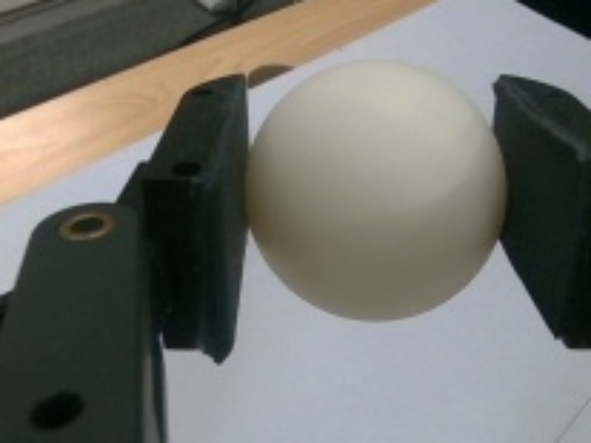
I want to know how far the smooth cream-white ball near [378, 187] is from the camera. Use inches. Format: JSON
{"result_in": 3.8}
For this image, is the camera closer to the white worktop near [412, 407] or not, when compared with the spot at pixel [9, 218]? Format: JSON
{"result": true}
Checking: how far is the spot at pixel [364, 135] from the smooth cream-white ball near [378, 187] in inches? Format: JSON
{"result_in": 0.4}
Which object lies further away from the lens, the spot at pixel [369, 332] or the spot at pixel [418, 198]? Format: JSON
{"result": "spot at pixel [369, 332]"}
Relative to the camera, is the spot at pixel [432, 341] nearer than the spot at pixel [575, 232]? Format: JSON
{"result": false}
What is the distance between the camera and the spot at pixel [364, 135] in inches? Format: JSON
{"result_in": 3.9}
What depth does the camera see the spot at pixel [398, 270] at in inches? Format: JSON
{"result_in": 3.8}
